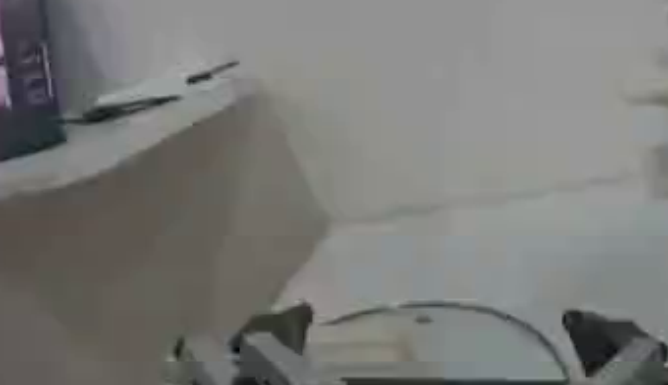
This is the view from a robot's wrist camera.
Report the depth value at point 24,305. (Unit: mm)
1080
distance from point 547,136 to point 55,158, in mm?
519
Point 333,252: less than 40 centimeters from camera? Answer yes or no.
no
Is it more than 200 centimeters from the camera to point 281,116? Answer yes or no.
no
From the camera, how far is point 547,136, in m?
0.75
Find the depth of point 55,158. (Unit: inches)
23
